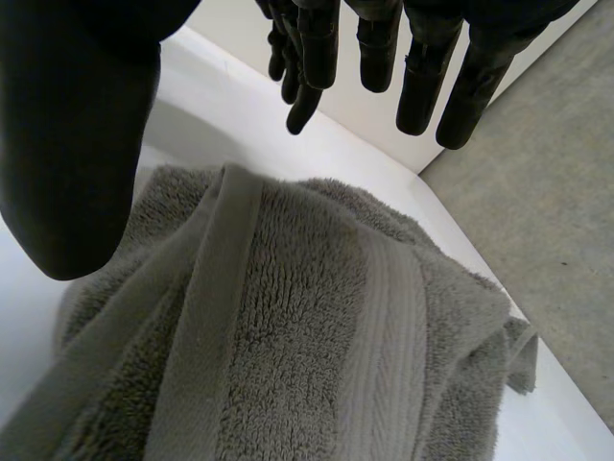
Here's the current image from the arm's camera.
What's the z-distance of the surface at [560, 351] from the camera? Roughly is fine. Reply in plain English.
Estimated at 23 in.
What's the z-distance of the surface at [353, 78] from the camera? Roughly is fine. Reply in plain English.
Estimated at 27 in.
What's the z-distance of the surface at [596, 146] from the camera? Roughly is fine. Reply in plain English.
Estimated at 25 in.
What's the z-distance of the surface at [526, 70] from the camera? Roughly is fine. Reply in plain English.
Estimated at 30 in.
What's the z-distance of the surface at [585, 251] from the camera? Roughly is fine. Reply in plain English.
Estimated at 23 in.
